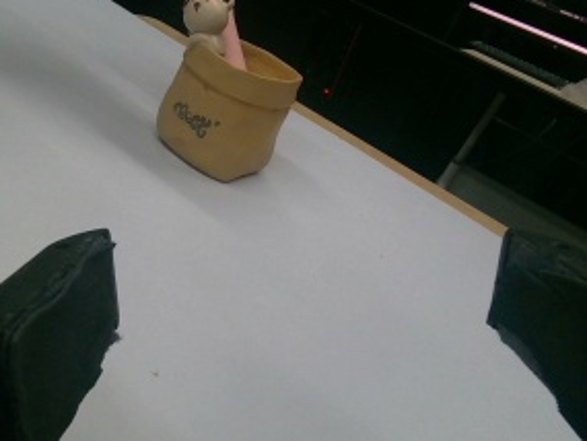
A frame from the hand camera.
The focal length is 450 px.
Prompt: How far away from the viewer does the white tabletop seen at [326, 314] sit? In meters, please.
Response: approx. 0.234 m

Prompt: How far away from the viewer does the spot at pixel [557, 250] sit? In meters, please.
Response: approx. 0.084 m

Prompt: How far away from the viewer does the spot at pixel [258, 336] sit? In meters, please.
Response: approx. 0.201 m

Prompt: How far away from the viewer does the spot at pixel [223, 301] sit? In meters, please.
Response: approx. 0.210 m

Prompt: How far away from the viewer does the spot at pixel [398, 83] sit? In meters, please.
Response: approx. 1.726 m

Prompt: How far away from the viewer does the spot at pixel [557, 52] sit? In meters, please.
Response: approx. 1.428 m

